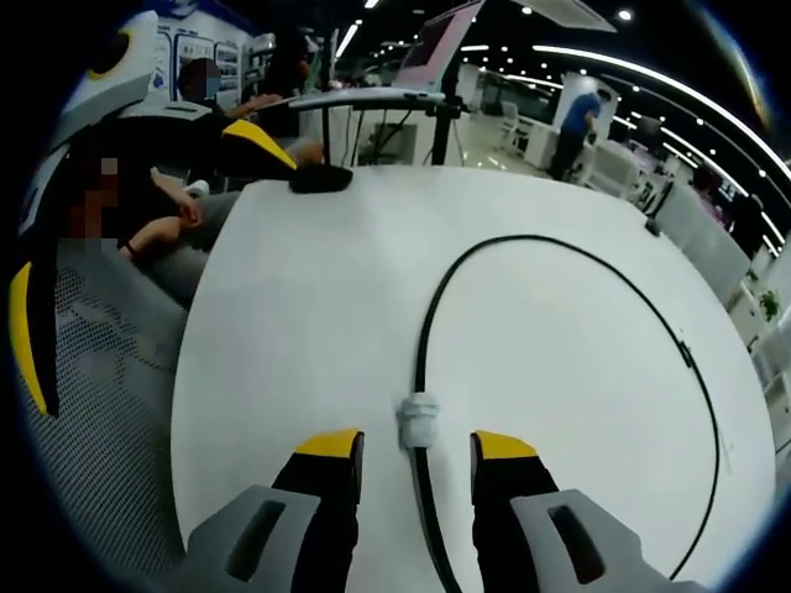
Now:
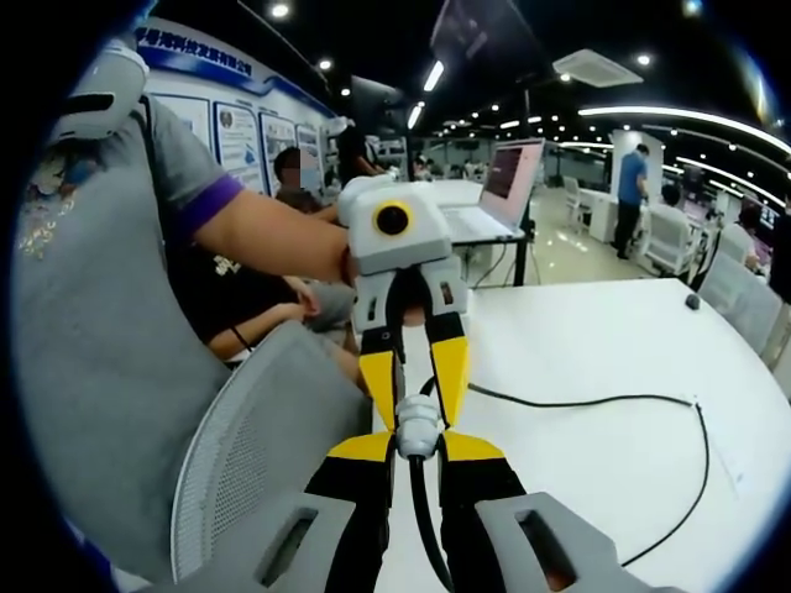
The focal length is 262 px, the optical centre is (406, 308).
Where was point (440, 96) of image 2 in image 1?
[381, 14]
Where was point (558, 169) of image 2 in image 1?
[497, 98]
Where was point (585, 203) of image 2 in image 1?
[522, 128]
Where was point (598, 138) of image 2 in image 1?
[548, 77]
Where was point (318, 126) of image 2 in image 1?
[241, 44]
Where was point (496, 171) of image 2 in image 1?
[418, 45]
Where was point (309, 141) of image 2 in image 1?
[229, 59]
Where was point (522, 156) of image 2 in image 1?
[451, 22]
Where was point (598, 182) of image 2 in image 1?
[540, 115]
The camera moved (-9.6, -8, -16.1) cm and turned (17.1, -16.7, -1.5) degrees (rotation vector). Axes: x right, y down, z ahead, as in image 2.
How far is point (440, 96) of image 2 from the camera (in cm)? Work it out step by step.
Same point in image 1: (381, 14)
Lens distortion: too large to triangulate
Depth by eye ≈ 359.2 cm
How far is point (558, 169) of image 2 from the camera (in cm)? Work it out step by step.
Same point in image 1: (497, 98)
Lens distortion: too large to triangulate
Depth by eye ≈ 450.9 cm
